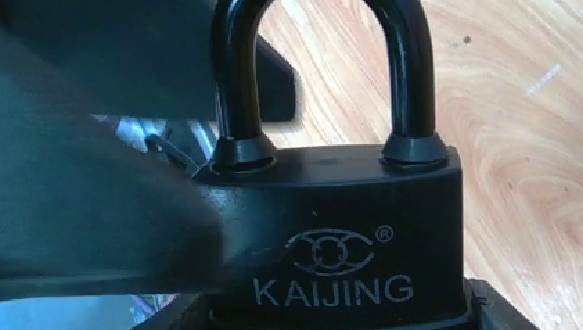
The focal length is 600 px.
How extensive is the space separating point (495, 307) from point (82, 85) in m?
0.105

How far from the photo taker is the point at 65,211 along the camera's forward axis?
82 millimetres

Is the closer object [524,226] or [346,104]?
[524,226]

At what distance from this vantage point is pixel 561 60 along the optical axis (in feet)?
0.974

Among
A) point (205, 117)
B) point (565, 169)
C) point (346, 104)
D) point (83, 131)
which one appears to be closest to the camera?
point (83, 131)

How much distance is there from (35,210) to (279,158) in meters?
0.051

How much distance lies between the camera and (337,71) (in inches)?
16.30

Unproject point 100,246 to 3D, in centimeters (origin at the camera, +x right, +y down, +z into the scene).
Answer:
(-2.5, 1.1, 8.4)

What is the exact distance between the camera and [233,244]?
115mm

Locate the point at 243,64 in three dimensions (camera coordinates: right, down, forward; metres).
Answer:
(-0.008, -0.018, 0.113)

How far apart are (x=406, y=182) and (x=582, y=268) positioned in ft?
0.677

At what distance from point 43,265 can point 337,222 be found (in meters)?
0.048

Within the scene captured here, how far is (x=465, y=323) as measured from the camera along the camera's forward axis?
0.112 metres

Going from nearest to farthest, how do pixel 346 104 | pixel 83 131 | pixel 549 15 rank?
pixel 83 131 < pixel 549 15 < pixel 346 104

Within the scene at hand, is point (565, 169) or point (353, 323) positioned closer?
point (353, 323)

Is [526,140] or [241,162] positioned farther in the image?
[526,140]

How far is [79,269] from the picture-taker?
8.6cm

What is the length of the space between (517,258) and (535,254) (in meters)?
0.010

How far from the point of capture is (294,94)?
0.468ft

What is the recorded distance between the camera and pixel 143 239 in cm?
8.3

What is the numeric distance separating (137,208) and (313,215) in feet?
0.121

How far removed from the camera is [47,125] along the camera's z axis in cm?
7.7

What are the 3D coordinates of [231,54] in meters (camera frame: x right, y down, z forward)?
(-0.010, -0.020, 0.112)
